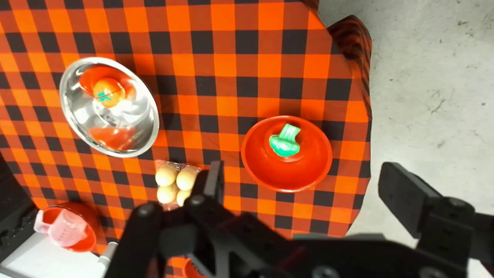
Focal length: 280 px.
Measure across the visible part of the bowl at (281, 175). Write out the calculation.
Actual size ~ 16.5 cm
Edges: (241, 154), (332, 154)
Size in the image = 332 - 241 = 91 px
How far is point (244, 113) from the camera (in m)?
0.554
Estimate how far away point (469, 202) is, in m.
1.388
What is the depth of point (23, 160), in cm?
74.8
